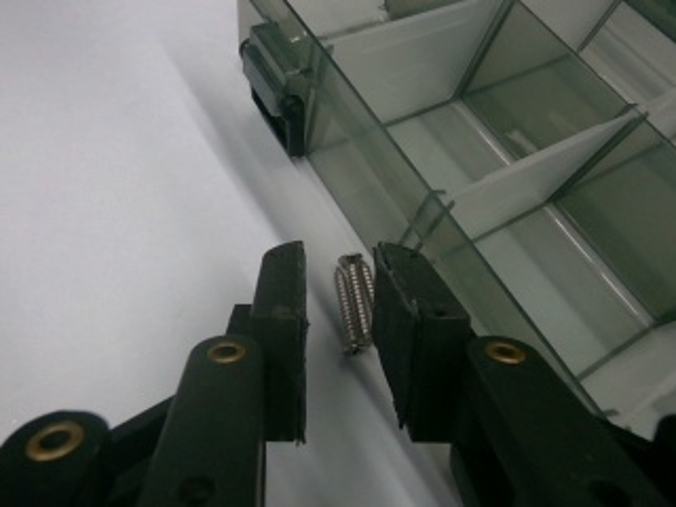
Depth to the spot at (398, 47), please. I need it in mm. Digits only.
124
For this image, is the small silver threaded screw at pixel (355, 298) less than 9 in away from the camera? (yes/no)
Yes
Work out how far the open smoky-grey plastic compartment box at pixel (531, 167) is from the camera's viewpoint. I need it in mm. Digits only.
106
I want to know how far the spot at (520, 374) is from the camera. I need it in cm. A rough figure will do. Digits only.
6
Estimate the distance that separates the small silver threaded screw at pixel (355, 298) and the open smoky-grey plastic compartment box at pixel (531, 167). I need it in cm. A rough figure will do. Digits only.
5
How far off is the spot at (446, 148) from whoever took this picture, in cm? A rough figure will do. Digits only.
16
